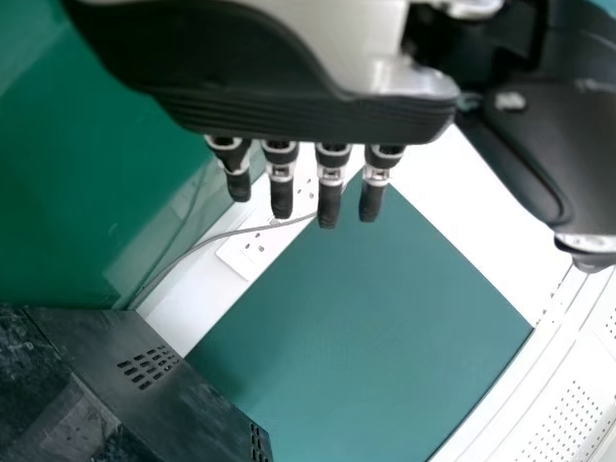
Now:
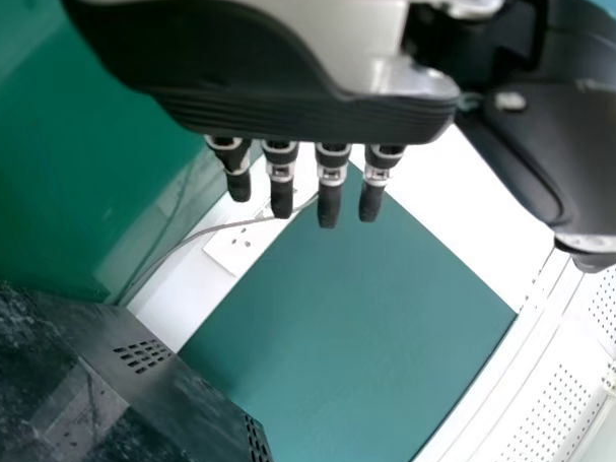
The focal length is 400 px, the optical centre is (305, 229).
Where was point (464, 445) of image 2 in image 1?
[471, 458]
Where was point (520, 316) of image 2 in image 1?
[536, 330]
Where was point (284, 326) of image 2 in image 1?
[296, 333]
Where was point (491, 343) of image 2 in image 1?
[505, 357]
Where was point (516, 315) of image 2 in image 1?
[532, 329]
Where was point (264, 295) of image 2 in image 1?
[276, 301]
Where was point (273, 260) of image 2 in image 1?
[287, 266]
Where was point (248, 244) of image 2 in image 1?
[261, 249]
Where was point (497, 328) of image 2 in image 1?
[512, 342]
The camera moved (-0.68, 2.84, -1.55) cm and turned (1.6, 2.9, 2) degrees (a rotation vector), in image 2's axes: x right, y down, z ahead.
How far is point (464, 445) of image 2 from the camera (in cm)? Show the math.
In image 1: (471, 458)
Lens distortion: too large to triangulate
Depth by eye ≈ 68.9 cm
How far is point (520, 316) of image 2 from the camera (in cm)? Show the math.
In image 1: (536, 330)
Lens distortion: too large to triangulate
Depth by eye ≈ 73.6 cm
